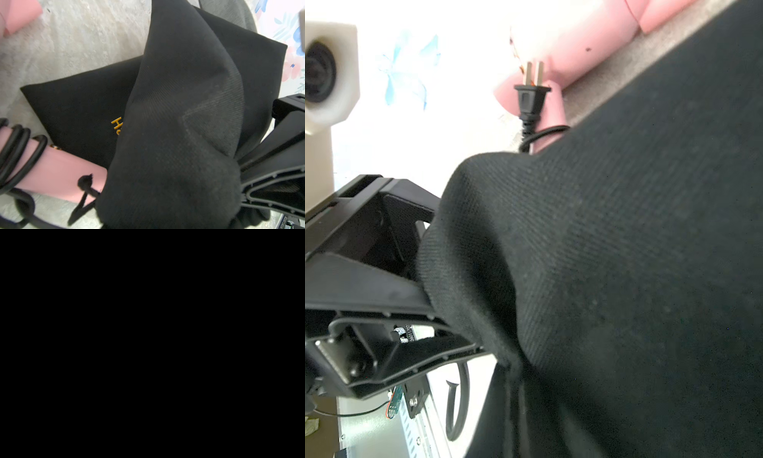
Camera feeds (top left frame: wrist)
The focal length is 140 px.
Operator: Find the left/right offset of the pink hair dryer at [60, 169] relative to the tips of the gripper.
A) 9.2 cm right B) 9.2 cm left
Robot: B) 9.2 cm left
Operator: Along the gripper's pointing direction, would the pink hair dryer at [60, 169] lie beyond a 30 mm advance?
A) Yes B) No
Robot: B) No
